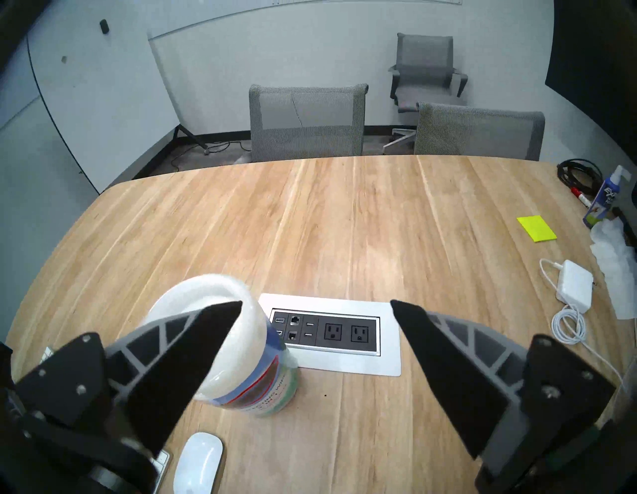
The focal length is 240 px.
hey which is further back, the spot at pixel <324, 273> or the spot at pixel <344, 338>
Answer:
The spot at pixel <324, 273>.
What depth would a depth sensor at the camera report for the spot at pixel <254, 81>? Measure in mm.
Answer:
2099 mm.
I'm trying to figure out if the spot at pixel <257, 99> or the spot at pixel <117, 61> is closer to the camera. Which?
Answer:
The spot at pixel <257, 99>.
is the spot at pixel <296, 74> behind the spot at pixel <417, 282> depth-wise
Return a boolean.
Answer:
True
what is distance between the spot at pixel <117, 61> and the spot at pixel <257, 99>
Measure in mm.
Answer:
1790 mm.
